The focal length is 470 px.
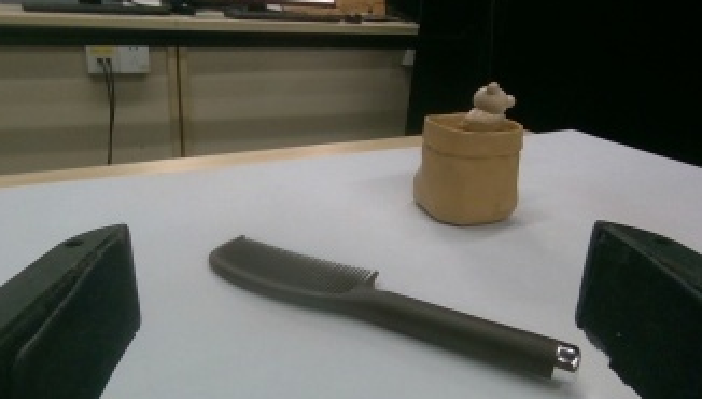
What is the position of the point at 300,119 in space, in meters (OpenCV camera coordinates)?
(-0.191, -0.293, 1.726)

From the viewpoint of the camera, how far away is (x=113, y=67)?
4.161ft

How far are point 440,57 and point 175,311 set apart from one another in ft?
4.487

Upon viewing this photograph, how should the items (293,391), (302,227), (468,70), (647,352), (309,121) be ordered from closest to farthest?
(647,352) → (293,391) → (302,227) → (468,70) → (309,121)

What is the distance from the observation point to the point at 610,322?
0.278 ft

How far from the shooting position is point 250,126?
1.626m

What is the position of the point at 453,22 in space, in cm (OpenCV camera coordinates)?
(29.7, -52.1, 142.1)

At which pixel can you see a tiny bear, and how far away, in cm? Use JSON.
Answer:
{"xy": [494, 104], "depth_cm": 39.4}

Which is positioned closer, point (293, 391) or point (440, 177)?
point (293, 391)

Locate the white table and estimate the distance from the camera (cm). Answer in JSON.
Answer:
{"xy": [209, 395], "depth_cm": 20.3}

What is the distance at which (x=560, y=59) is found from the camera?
3.880 ft

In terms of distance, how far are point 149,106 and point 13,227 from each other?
3.844 feet

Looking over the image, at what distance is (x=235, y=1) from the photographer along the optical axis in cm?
169.1

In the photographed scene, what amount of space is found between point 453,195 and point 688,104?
81.2 cm

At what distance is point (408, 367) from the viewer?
233 mm

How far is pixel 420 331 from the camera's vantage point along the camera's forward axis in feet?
0.805

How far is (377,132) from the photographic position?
1.954 meters

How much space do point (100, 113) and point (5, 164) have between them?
0.293 metres

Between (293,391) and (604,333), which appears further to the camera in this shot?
(293,391)

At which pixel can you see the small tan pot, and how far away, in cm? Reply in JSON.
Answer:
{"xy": [466, 175], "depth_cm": 36.8}

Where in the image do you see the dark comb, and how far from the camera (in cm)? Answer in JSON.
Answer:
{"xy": [382, 305], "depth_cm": 25.4}
